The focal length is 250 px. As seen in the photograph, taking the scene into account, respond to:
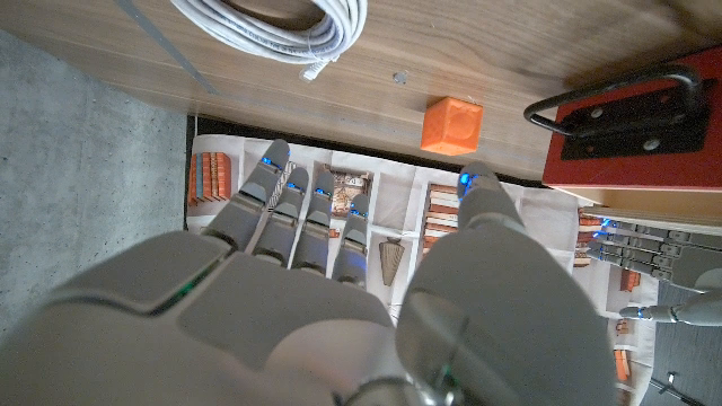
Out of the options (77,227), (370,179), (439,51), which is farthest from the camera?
(370,179)

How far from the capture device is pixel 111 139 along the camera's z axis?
525 millimetres

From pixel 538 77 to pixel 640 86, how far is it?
0.232 ft

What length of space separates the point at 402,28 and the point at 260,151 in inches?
21.42

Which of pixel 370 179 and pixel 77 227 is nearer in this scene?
pixel 77 227

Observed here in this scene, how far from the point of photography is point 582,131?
0.223 meters

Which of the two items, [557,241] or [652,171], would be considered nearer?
[652,171]

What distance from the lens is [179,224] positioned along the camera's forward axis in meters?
0.875

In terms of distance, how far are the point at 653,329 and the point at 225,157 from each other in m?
1.534

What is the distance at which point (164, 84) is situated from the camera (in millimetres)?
435

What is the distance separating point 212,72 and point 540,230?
37.86 inches

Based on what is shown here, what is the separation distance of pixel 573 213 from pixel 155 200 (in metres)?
1.277

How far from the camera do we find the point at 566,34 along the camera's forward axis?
0.599ft

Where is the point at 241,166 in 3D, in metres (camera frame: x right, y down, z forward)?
(-0.295, -0.102, 0.645)

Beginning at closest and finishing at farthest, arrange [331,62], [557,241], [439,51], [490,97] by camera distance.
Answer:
[439,51], [331,62], [490,97], [557,241]

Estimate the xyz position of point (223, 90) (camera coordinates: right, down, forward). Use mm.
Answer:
(-223, -185, 422)

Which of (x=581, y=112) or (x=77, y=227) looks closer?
(x=581, y=112)

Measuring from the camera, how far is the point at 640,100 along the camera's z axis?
194mm

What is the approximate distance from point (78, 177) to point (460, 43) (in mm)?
655

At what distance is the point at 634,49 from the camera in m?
0.187

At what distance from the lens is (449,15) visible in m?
0.181

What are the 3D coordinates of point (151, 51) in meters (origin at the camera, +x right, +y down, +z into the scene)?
(-0.256, -0.182, 0.313)

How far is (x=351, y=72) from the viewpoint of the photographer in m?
0.288
